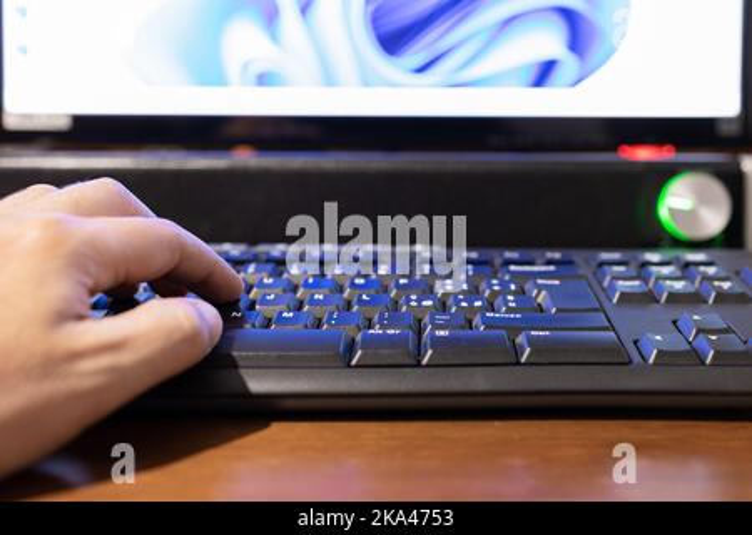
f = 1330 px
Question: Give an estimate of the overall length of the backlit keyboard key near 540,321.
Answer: 5.0 centimetres.

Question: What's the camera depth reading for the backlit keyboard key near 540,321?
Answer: It's 49.6 centimetres away.

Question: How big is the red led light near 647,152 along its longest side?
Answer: close to 2.9 centimetres

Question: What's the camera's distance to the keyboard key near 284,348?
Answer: It's roughly 47.8 centimetres from the lens.

